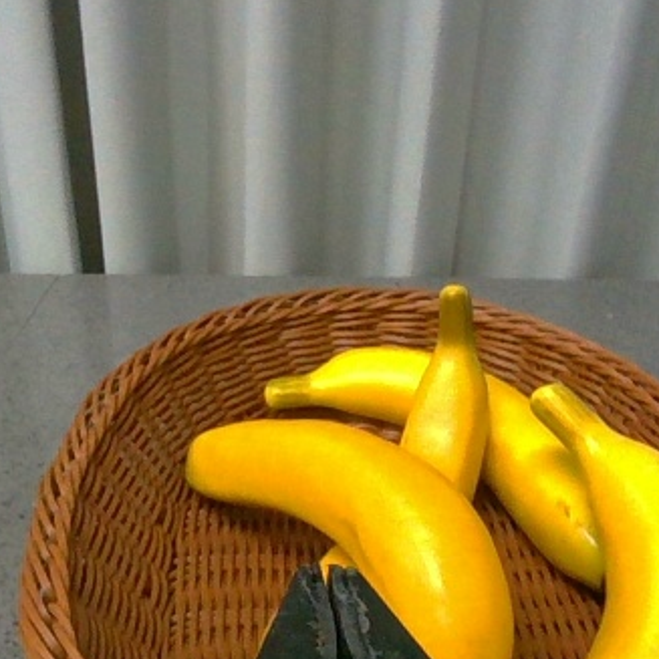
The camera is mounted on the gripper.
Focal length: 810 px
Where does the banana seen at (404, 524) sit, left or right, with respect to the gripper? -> Right
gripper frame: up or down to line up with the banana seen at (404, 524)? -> Down
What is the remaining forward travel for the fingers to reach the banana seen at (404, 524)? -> 12.1 cm
